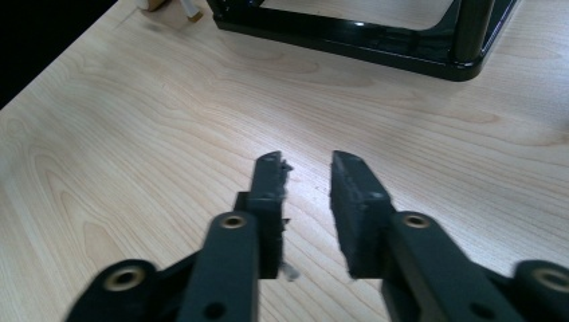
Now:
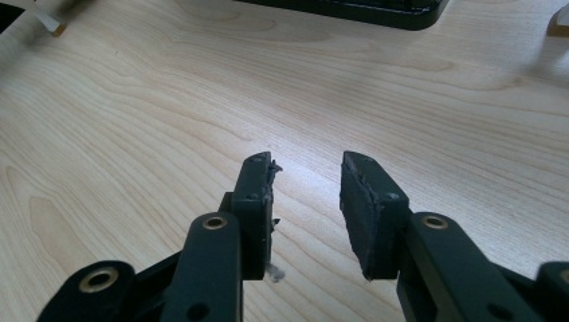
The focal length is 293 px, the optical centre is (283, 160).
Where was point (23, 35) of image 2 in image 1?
[75, 65]
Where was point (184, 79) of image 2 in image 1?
[230, 116]
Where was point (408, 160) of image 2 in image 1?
[456, 211]
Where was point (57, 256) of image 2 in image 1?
hidden
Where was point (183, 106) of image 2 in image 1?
[230, 143]
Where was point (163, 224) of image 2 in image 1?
hidden
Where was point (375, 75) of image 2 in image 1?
[419, 124]
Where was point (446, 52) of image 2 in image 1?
[490, 105]
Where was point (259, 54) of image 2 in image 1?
[304, 96]
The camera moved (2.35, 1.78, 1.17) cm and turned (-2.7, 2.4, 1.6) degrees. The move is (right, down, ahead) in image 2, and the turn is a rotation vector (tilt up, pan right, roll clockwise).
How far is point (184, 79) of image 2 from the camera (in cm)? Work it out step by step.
In image 1: (230, 116)
Lens distortion: small
With the camera's turn undone = (230, 116) rotated by (2.7, -2.4, -1.6) degrees = (215, 103)
Parallax in x = 215 - 184 = 31 px
Pixels from centre = 215 - 283 = -68 px
Depth = (focal length * move right - pixels from centre * move ahead) / parallax = (293 * 2.35 - (-68) * 1.17) / 31 = (688.55 - (-79.56)) / 31 = 768.11 / 31 = 24.8 cm
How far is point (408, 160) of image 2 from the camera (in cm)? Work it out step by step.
In image 1: (456, 211)
Lens distortion: small
With the camera's turn undone = (456, 211) rotated by (2.7, -2.4, -1.6) degrees = (440, 191)
Parallax in x = 440 - 408 = 32 px
Pixels from centre = 440 - 283 = 157 px
Depth = (focal length * move right - pixels from centre * move ahead) / parallax = (293 * 2.35 - 157 * 1.17) / 32 = (688.55 - 183.69) / 32 = 504.86 / 32 = 15.8 cm
